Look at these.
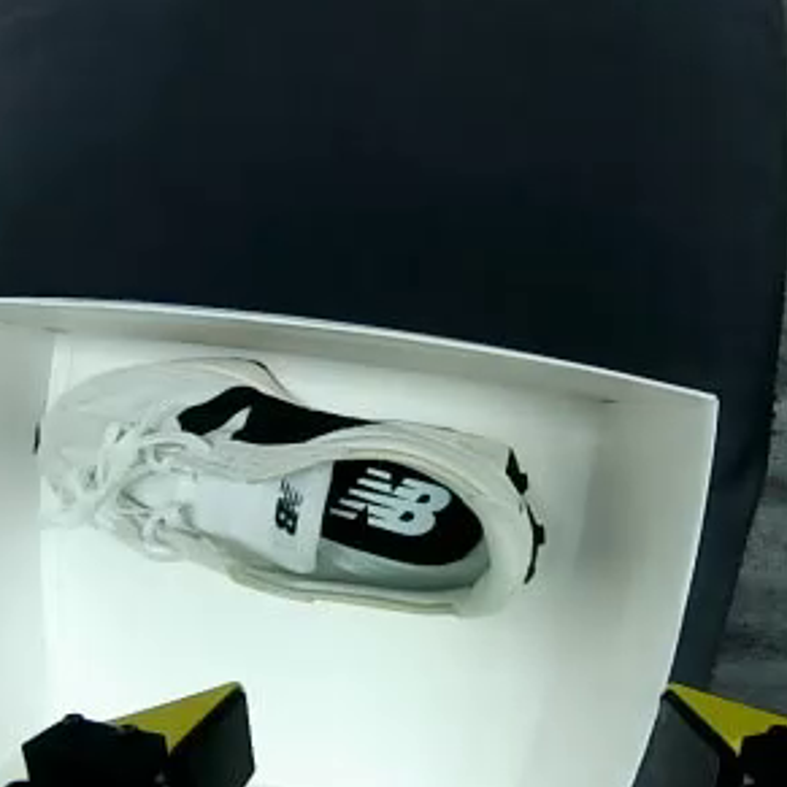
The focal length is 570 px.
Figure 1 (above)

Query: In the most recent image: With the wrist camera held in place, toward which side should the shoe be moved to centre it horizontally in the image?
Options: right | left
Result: right
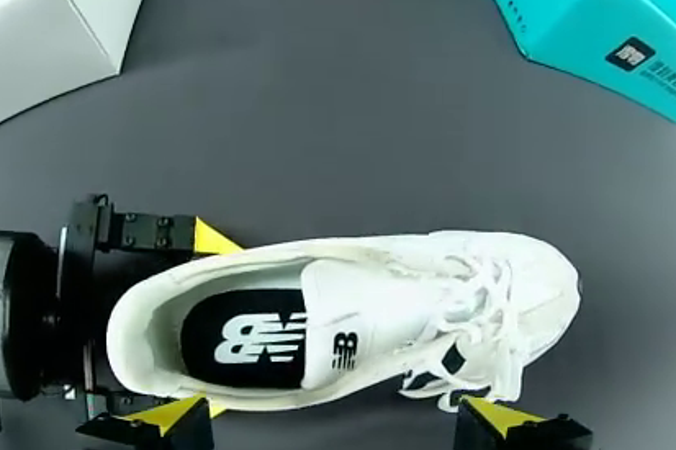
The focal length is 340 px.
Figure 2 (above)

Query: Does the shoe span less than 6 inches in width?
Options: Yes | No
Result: Yes
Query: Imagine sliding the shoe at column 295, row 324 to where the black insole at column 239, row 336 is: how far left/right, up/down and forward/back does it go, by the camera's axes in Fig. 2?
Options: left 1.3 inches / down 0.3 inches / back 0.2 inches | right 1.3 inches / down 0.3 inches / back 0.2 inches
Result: left 1.3 inches / down 0.3 inches / back 0.2 inches
